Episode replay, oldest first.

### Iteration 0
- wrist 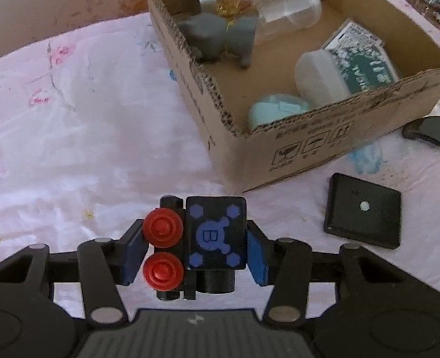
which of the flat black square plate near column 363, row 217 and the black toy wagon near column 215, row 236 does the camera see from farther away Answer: The flat black square plate
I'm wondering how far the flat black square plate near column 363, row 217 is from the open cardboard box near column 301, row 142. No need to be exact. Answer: 83mm
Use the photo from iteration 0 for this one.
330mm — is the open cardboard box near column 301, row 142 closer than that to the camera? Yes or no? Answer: Yes

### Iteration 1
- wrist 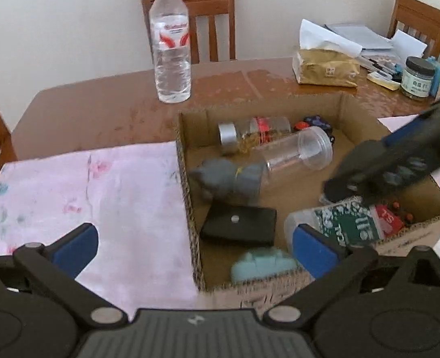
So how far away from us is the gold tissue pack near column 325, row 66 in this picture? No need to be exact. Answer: 540mm
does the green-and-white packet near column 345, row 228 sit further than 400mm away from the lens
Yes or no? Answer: No
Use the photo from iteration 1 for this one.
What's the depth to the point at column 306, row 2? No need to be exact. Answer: 1191mm
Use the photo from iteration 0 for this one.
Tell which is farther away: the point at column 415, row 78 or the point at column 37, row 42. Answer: The point at column 37, row 42
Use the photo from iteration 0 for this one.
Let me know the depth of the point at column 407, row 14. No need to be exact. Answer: 400mm
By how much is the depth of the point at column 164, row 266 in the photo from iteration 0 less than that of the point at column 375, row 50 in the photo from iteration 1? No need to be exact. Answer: 938mm
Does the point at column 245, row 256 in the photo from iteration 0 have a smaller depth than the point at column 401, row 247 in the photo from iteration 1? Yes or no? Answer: Yes
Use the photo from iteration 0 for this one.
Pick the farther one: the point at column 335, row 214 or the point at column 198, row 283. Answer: The point at column 335, row 214
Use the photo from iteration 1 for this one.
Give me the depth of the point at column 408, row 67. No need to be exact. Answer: 515mm
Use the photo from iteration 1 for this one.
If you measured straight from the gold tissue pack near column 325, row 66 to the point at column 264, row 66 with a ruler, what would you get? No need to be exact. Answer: 156mm
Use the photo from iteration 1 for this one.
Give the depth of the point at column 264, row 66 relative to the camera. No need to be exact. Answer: 646mm
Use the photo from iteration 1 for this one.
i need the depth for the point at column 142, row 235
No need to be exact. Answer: 311mm
